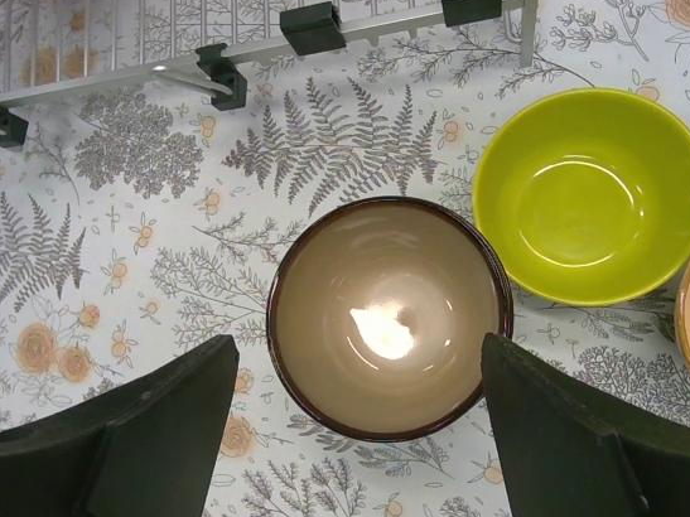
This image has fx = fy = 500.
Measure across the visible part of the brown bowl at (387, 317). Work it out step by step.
Real size: about 11.1 cm
Opposite edges: (331, 428), (441, 208)
Size in the image = sqrt((441 - 331)^2 + (428 - 208)^2) = 246 px
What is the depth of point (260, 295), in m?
0.35
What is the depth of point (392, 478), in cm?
31.2
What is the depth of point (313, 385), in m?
0.24
